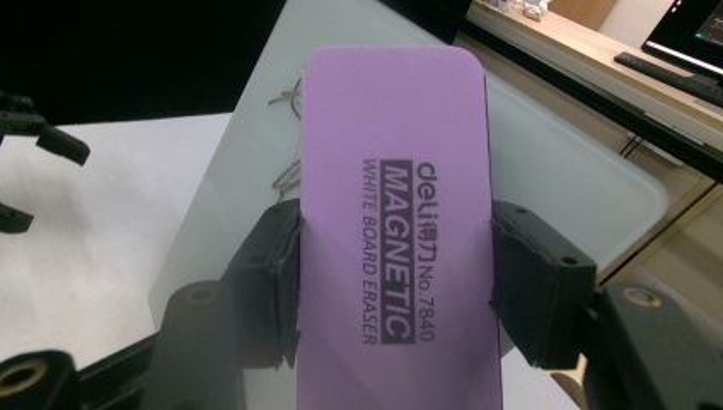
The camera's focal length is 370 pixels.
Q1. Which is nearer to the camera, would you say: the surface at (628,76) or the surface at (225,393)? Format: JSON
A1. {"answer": "surface at (225,393)"}

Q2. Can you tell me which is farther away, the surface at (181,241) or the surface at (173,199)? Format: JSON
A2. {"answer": "surface at (173,199)"}

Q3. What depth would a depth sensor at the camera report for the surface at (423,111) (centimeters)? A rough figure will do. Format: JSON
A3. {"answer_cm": 9}

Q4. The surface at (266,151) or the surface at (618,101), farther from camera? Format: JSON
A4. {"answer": "surface at (618,101)"}

